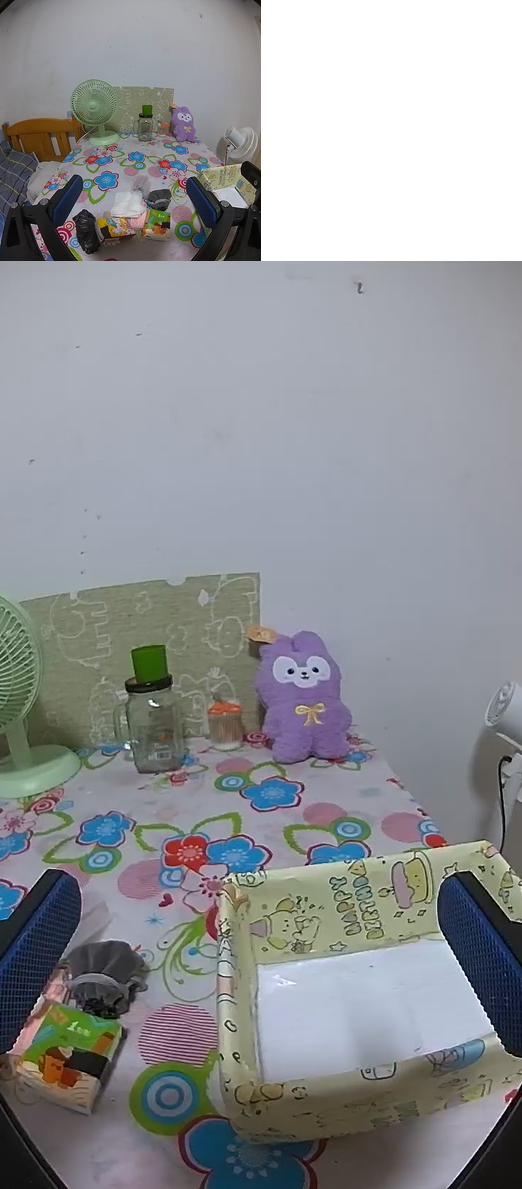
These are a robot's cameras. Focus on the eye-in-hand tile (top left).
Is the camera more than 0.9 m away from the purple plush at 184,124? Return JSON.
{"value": false}
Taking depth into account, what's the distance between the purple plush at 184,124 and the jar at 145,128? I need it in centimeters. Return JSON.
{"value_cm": 22.5}
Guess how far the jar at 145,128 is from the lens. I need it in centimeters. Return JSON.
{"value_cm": 63.1}
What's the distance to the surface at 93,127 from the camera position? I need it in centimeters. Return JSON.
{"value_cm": 78.0}
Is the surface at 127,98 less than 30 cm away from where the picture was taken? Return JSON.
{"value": false}
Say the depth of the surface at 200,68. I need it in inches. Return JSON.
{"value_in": 25.0}
